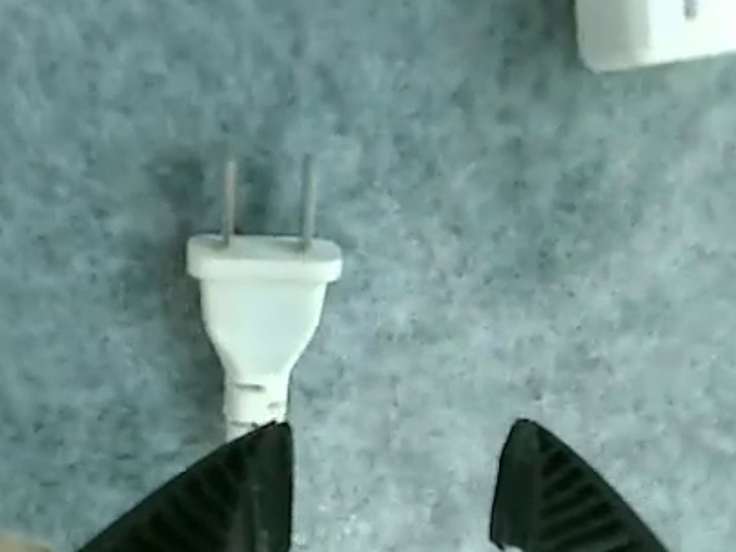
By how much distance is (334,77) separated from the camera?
0.412 feet

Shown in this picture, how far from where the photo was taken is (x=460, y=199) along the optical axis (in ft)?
0.44

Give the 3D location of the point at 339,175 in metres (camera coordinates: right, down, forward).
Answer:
(-0.004, -0.016, 0.130)

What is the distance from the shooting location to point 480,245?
0.451 ft

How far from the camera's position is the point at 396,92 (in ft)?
0.42

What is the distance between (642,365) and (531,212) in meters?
0.04

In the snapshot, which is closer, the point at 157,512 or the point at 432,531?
the point at 157,512

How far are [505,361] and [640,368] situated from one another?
0.03m

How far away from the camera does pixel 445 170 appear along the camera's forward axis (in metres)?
0.13

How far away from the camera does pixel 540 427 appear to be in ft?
0.40

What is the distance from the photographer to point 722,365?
0.501 feet

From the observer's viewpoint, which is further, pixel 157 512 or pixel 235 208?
pixel 235 208

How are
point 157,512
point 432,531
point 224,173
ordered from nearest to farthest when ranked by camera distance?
1. point 157,512
2. point 224,173
3. point 432,531

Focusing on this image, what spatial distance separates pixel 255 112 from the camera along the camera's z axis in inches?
4.90

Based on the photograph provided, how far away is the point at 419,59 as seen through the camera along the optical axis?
127 mm

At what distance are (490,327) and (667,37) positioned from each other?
5.3 centimetres

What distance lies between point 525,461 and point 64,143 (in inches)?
3.17

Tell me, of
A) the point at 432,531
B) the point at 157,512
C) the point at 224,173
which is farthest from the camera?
the point at 432,531

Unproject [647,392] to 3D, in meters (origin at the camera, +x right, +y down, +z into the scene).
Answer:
(0.051, 0.021, 0.152)

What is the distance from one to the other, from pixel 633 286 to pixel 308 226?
59mm

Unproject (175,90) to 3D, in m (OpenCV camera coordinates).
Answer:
(-0.028, -0.027, 0.121)
